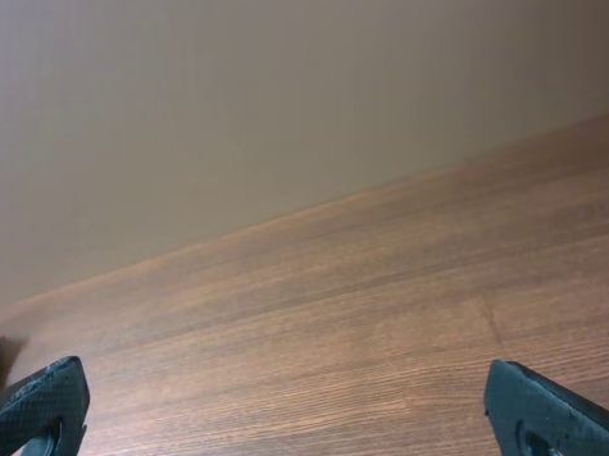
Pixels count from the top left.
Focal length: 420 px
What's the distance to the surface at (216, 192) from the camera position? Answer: 63.5 centimeters
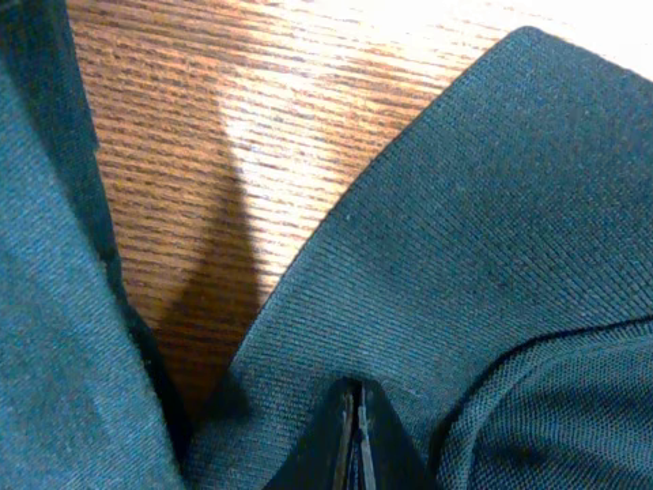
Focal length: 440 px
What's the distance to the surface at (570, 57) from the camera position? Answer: 8.8 centimeters
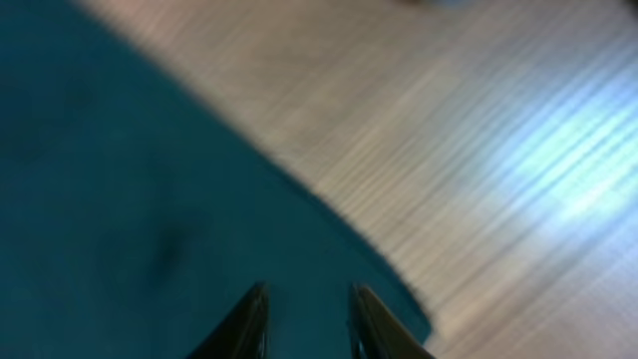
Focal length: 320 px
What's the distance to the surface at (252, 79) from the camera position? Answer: 17.7 centimeters
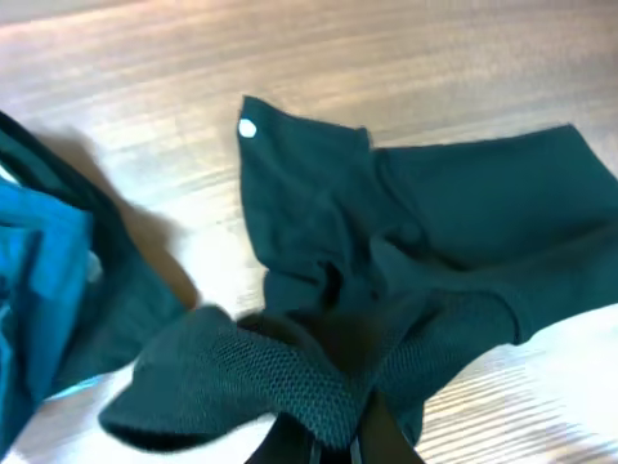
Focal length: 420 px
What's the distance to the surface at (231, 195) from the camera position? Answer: 46.4 centimeters
